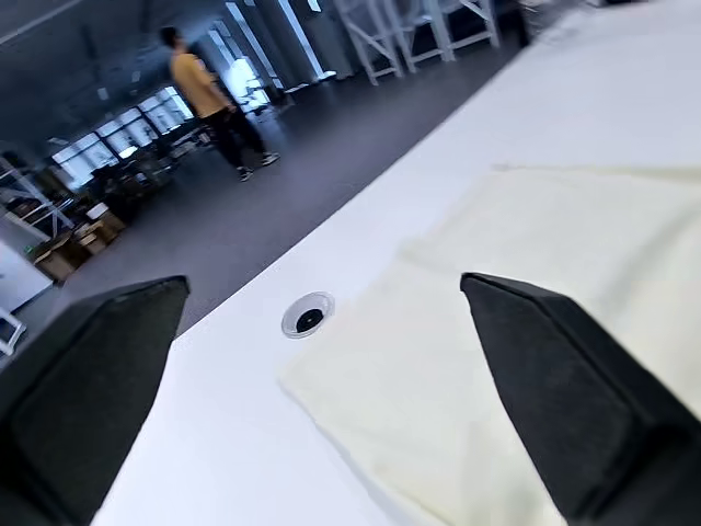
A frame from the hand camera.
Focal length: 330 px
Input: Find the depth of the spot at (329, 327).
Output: 329 mm
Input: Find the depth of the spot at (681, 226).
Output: 263 mm
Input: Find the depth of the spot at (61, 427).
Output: 53 mm
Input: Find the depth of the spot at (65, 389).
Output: 54 mm
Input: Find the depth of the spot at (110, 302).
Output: 67 mm
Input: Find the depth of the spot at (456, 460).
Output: 186 mm
